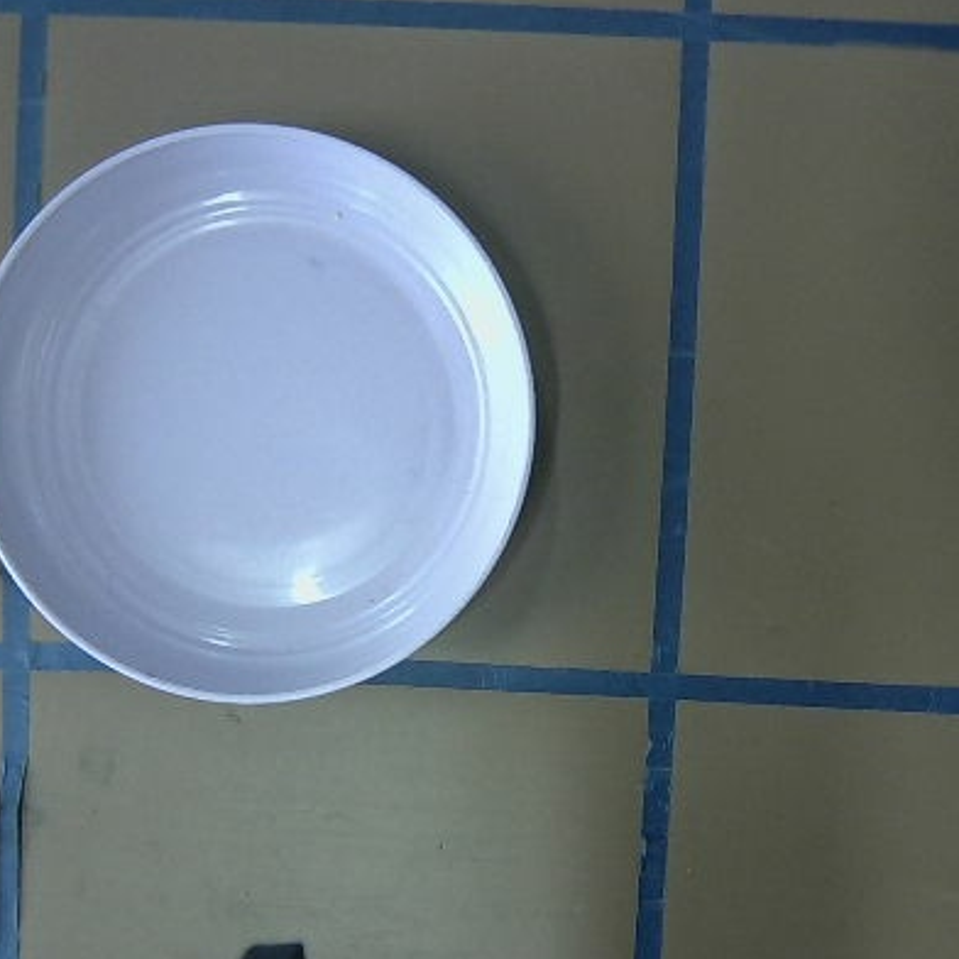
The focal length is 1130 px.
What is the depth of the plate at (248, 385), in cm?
38.5
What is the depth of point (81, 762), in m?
0.417
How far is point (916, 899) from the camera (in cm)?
41.4
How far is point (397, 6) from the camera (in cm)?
40.4
